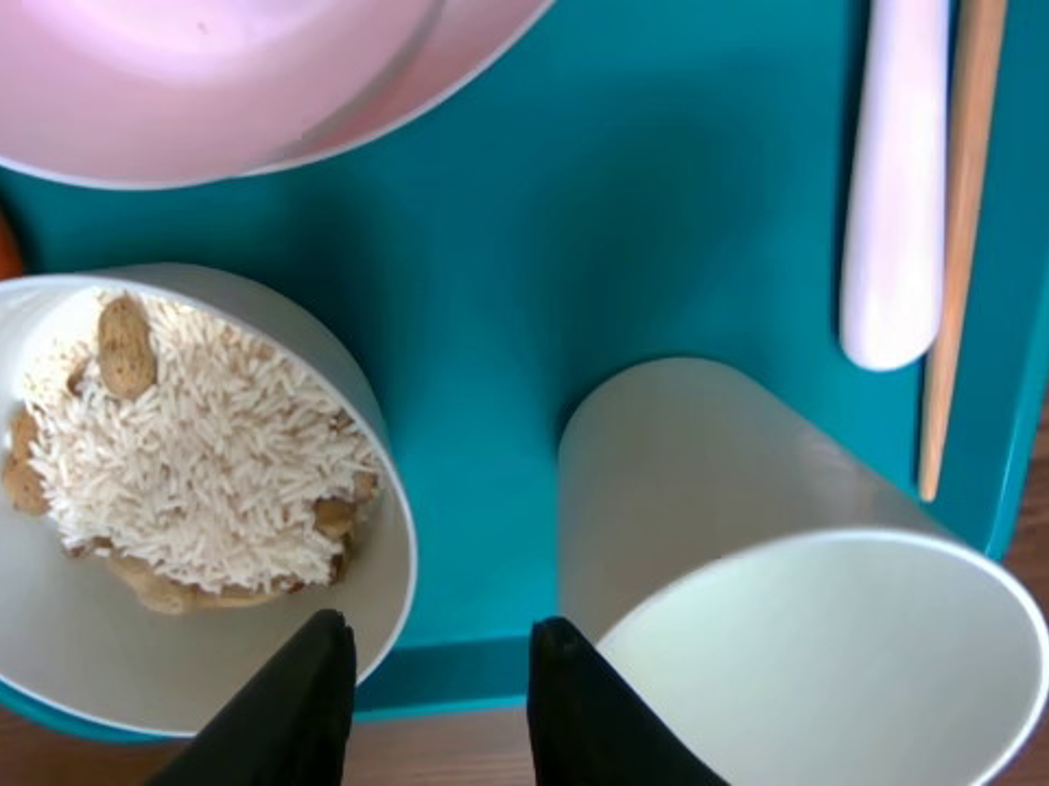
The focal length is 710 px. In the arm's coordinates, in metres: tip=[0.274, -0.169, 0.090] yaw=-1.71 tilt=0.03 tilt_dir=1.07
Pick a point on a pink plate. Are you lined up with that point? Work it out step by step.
Pink plate: at (114, 94)
Spot straight below the gripper: (452, 367)
Error right in the picture: about -0.066 m
Error up in the picture: about 0.065 m
Picture right, in the arm's axes = (cos(yaw), sin(yaw)) = (cos(-1.71), sin(-1.71)) = (-0.139, -0.990)
Picture up, in the arm's axes = (-sin(yaw), cos(yaw)) = (0.990, -0.139)
Move = error right * picture right + error up * picture up = -0.066 * (-0.139, -0.990) + 0.065 * (0.990, -0.139) = (0.074, 0.056) m
New position = tip + move = (0.274, -0.169) + (0.074, 0.056) = (0.348, -0.113) m
Length of the move = sqrt(0.074^2 + 0.056^2) = 0.093 m
Lined up (within 0.02 m)? 0.093 >= 0.02, so no
